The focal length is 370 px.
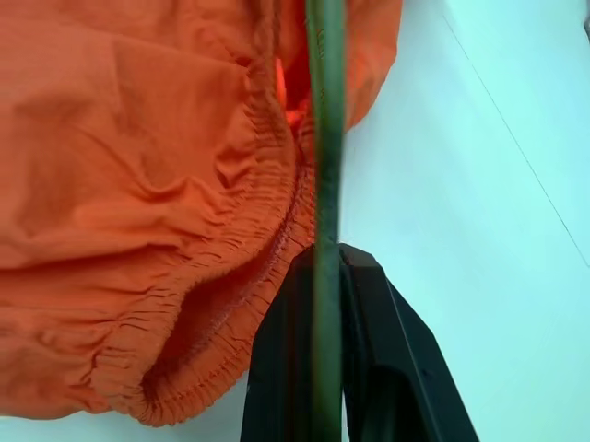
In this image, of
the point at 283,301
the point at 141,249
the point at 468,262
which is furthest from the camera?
the point at 468,262

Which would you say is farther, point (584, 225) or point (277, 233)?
point (584, 225)

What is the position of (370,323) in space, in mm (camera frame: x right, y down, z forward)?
(14, 18, 65)

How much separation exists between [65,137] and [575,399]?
33.3cm

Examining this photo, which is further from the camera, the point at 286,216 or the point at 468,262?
the point at 468,262

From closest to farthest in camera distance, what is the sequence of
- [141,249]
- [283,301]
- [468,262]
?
[283,301], [141,249], [468,262]

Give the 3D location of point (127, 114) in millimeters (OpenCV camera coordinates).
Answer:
(-54, -36, 121)

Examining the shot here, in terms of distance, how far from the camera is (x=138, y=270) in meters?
0.109

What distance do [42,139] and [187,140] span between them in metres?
0.043

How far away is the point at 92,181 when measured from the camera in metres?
0.115

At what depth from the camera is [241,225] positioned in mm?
116

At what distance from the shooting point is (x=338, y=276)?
7.3 cm

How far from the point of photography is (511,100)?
1.012 ft

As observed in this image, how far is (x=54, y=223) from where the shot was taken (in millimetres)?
108

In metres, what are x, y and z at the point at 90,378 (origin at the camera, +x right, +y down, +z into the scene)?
(-0.051, 0.041, 0.092)

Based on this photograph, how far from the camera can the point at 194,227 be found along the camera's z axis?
11.5 centimetres

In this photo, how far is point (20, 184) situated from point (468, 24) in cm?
35.0

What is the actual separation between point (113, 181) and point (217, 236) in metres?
0.038

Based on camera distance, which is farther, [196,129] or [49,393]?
[196,129]

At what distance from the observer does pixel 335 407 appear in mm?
64

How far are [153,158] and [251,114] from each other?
0.037 meters

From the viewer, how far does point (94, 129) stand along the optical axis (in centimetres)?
11.6

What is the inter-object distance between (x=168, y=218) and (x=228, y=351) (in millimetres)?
45
